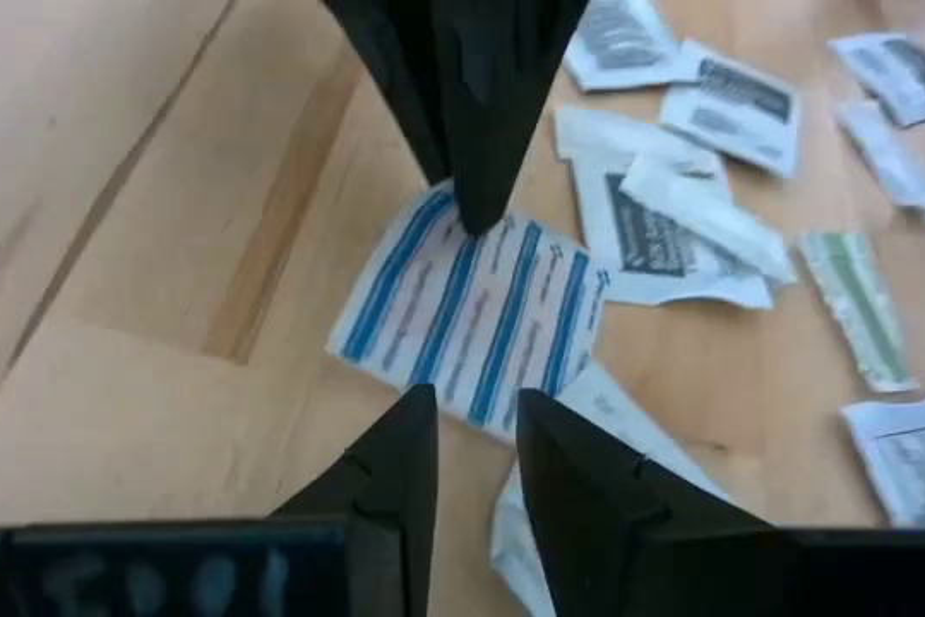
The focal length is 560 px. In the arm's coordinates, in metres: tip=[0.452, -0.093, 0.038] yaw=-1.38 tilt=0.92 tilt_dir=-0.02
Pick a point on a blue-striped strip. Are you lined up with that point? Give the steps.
Blue-striped strip: at (485, 395)
Spot straight below the gripper: (454, 439)
Error right in the picture ≈ 0.007 m
Error up in the picture ≈ 0.011 m
Picture right, in the arm's axes = (cos(yaw), sin(yaw)) = (cos(-1.38), sin(-1.38)) = (0.190, -0.982)
Picture up, in the arm's axes = (-sin(yaw), cos(yaw)) = (0.982, 0.190)
Move = error right × picture right + error up × picture up = 0.007 × (0.190, -0.982) + 0.011 × (0.982, 0.190) = (0.012, -0.005) m
Goal = tip + move = (0.452, -0.093) + (0.012, -0.005) = (0.464, -0.098) m
Length of the move = √(0.012² + (-0.005)²) = 0.013 m
Lined up (within 0.02 m)? 0.013 < 0.02, so yes
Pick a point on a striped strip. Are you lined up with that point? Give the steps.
Striped strip: at (572, 292)
Spot straight below the gripper: (454, 439)
Error right in the picture ≈ 0.033 m
Error up in the picture ≈ 0.043 m
Picture right, in the arm's axes = (cos(yaw), sin(yaw)) = (cos(-1.38), sin(-1.38)) = (0.190, -0.982)
Picture up, in the arm's axes = (-sin(yaw), cos(yaw)) = (0.982, 0.190)
Move = error right × picture right + error up × picture up = 0.033 × (0.190, -0.982) + 0.043 × (0.982, 0.190) = (0.048, -0.024) m
Goal = tip + move = (0.452, -0.093) + (0.048, -0.024) = (0.500, -0.117) m
Length of the move = √(0.048² + (-0.024)²) = 0.054 m
Lined up (within 0.02 m)? 0.054 ≥ 0.02, so no
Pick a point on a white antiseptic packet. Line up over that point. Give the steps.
White antiseptic packet: at (737, 110)
Spot straight below the gripper: (454, 439)
Error right in the picture ≈ 0.105 m
Error up in the picture ≈ 0.126 m
Picture right, in the arm's axes = (cos(yaw), sin(yaw)) = (cos(-1.38), sin(-1.38)) = (0.190, -0.982)
Picture up, in the arm's axes = (-sin(yaw), cos(yaw)) = (0.982, 0.190)
Move = error right × picture right + error up × picture up = 0.105 × (0.190, -0.982) + 0.126 × (0.982, 0.190) = (0.144, -0.079) m
Goal = tip + move = (0.452, -0.093) + (0.144, -0.079) = (0.596, -0.172) m
Length of the move = √(0.144² + (-0.079)²) = 0.164 m
Lined up before moving (within 0.02 m)? 0.164 ≥ 0.02, so no
